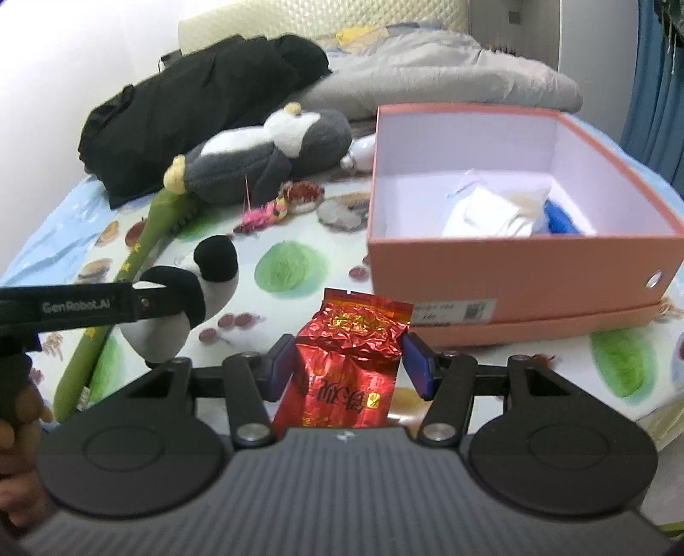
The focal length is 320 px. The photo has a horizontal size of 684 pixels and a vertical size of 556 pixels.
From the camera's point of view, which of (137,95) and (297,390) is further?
(137,95)

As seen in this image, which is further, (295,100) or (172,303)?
(295,100)

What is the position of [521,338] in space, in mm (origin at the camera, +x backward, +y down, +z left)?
(-249, 66, -156)

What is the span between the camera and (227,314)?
12.98 inches

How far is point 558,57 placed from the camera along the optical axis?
3.952ft

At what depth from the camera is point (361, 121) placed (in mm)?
717

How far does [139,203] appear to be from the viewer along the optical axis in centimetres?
57.8

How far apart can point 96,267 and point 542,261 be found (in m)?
0.630

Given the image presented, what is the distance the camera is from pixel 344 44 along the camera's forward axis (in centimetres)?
131.9

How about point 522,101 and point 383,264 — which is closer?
point 383,264

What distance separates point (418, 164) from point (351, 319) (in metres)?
0.410

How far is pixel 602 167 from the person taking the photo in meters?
0.301

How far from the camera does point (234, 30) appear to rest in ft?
4.814

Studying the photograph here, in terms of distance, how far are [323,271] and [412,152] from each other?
26.0 cm

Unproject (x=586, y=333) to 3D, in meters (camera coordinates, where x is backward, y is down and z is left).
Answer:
(-0.241, 0.067, -0.234)

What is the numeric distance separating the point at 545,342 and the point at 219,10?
221.8 centimetres

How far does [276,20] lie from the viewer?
1458 millimetres
